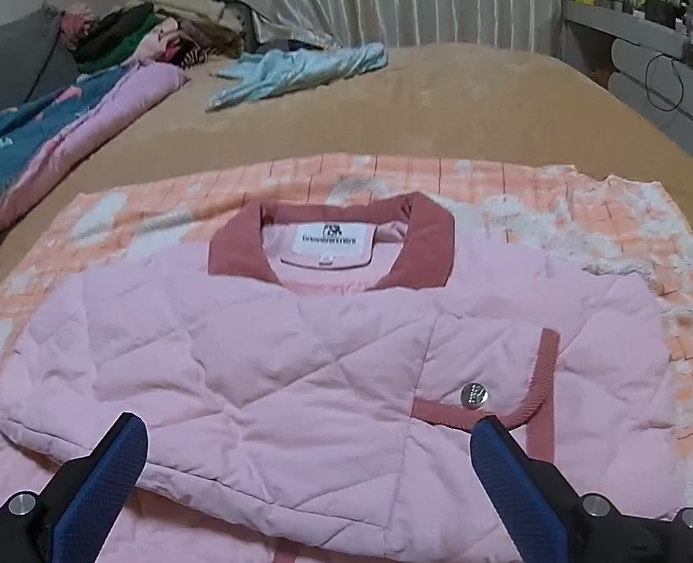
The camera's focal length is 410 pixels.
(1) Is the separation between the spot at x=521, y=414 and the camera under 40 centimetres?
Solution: Yes.
